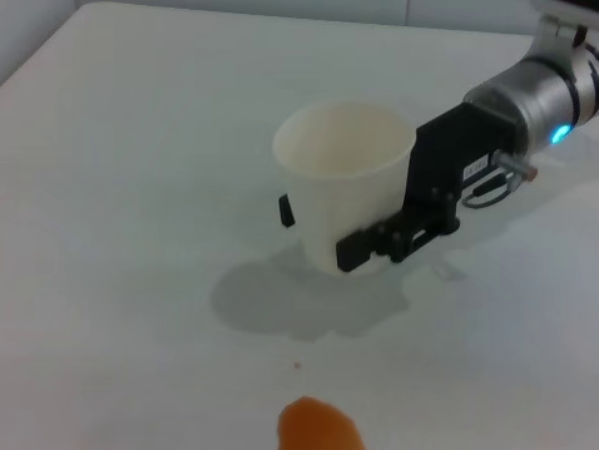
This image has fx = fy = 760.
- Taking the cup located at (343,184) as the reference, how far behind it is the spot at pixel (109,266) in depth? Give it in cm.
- 10.5 cm
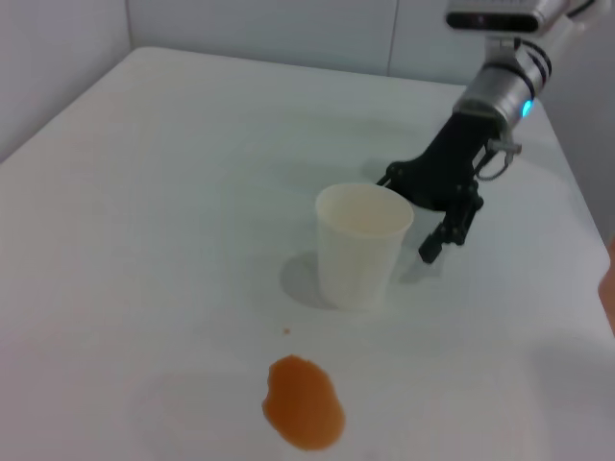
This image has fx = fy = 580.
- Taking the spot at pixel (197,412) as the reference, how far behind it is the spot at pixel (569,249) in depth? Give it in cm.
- 17.6 cm
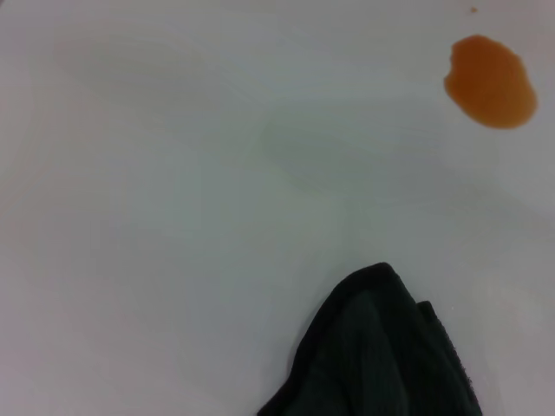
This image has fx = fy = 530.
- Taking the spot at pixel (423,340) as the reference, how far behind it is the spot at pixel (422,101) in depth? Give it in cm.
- 8.1 cm
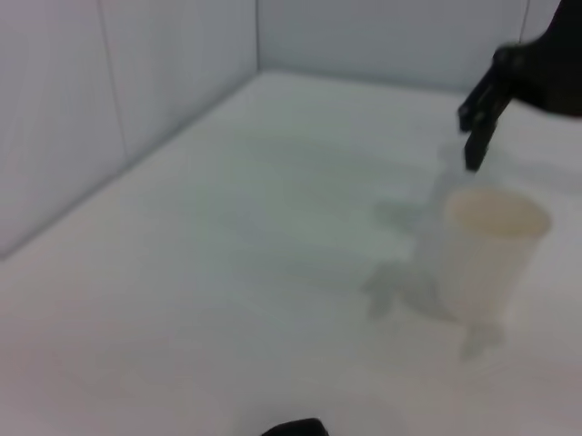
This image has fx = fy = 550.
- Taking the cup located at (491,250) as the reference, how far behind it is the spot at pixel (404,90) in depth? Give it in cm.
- 47.0 cm
